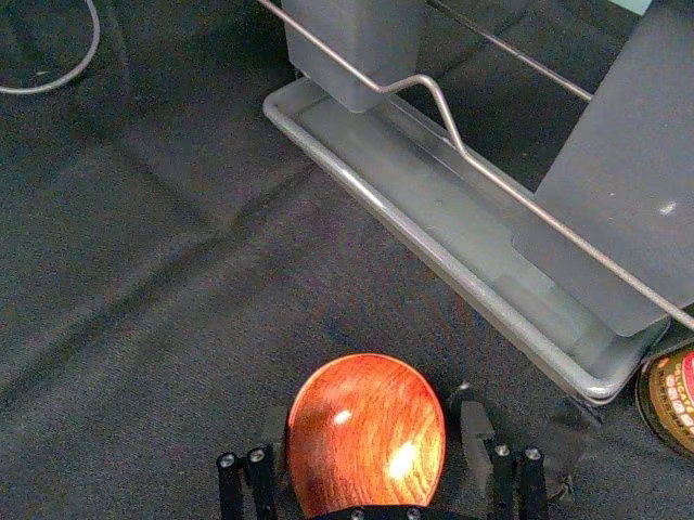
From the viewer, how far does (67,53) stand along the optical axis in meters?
0.295

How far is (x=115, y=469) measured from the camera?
18.2 centimetres

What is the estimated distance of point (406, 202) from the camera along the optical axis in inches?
9.05

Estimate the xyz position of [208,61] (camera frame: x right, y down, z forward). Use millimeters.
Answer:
(-94, -137, 290)

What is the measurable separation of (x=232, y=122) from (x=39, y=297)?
14.4cm

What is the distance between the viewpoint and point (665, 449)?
0.183 metres

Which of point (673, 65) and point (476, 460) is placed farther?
point (476, 460)

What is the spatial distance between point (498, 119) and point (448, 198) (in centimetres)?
8.3

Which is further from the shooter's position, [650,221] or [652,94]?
[650,221]

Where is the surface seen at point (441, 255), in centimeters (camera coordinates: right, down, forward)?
(4.7, -0.3, 20.8)

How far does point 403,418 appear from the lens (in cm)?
17.1

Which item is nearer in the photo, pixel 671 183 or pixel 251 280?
pixel 671 183

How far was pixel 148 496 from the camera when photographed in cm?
17.8

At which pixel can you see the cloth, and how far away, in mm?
(131, 304), 214 mm

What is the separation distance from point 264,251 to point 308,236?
25mm

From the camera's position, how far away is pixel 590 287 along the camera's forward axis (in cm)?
15.9

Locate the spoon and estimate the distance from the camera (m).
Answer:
[368, 434], 0.172 m

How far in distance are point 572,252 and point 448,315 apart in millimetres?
71

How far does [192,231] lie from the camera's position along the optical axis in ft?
0.762
